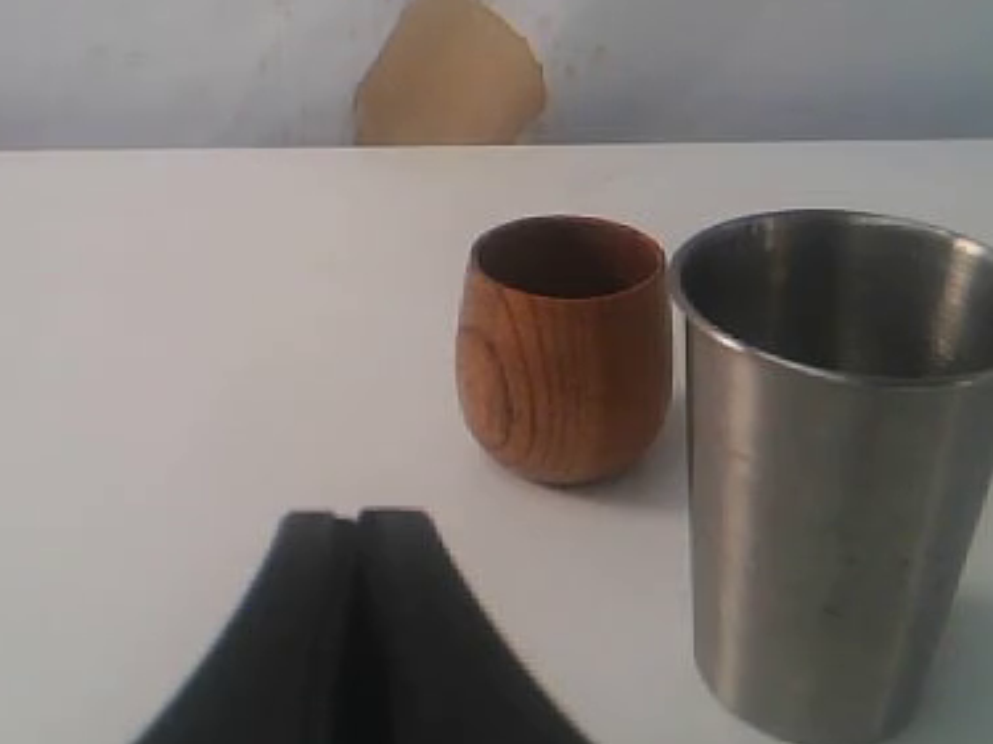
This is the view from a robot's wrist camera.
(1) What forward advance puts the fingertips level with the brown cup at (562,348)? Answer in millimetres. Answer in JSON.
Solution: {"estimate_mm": 267}
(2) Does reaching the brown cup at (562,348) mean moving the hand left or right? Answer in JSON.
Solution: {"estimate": "right"}
